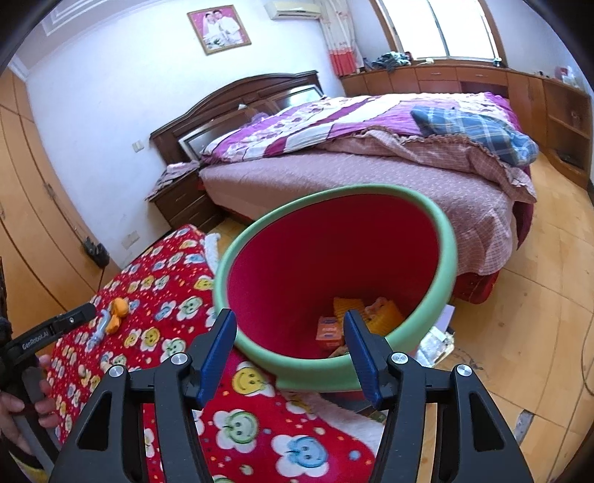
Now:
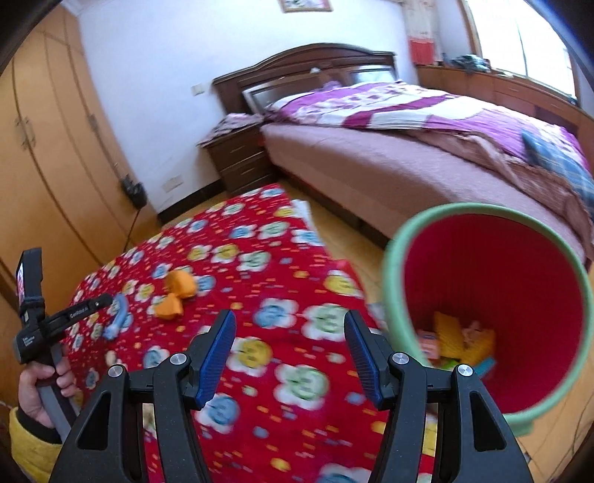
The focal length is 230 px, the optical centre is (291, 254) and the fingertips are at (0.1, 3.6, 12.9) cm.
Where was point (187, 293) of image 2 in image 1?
[122, 312]
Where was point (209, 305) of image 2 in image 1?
[135, 317]
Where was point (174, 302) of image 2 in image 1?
[115, 320]
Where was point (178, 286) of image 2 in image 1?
[116, 308]
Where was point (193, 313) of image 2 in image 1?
[127, 324]
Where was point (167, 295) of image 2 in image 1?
[112, 317]
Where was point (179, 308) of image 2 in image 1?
[118, 323]
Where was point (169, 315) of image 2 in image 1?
[113, 330]
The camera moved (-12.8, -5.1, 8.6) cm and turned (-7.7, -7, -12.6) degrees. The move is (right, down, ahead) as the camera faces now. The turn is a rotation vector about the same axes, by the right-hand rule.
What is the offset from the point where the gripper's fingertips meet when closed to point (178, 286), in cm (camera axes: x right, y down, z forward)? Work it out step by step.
Match in image 1: (116, 308)
Lens distortion: large, but it mostly cancels out here
With the camera's turn undone = (116, 308) rotated by (7.7, 7, 12.6) degrees = (155, 241)
Disparity in y = 241 - 286 = -45 px
Pixels from centre = 241 - 254 = -13 px
Depth = (focal length * move down - pixels from centre * move ahead) / disparity = (230 * (-5.1) - (-13) * 8.6) / (-45) = (-1173 - (-111.8)) / (-45) = -1061.2 / (-45) = 23.6 cm
Right of the camera ≈ -12.8 cm
Down from the camera ≈ 3.6 cm
From the fingertips = (right, down, depth) - fingertips = (-12.8, 3.6, 23.6) - (0.1, 3.6, 12.9) = (-12.9, 0.0, 10.7) cm
Would the fingertips close on that exact spot? no
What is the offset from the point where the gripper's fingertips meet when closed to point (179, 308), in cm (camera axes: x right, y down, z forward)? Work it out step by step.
Match in image 1: (118, 323)
Lens distortion: too large to triangulate
Depth by eye ≈ 23.0 cm
Right of the camera ≈ -12.6 cm
Down from the camera ≈ 6.0 cm
From the fingertips = (right, down, depth) - fingertips = (-12.6, 6.0, 23.0) - (0.1, 3.6, 12.9) = (-12.7, 2.4, 10.1) cm
Would the fingertips close on that exact spot? no
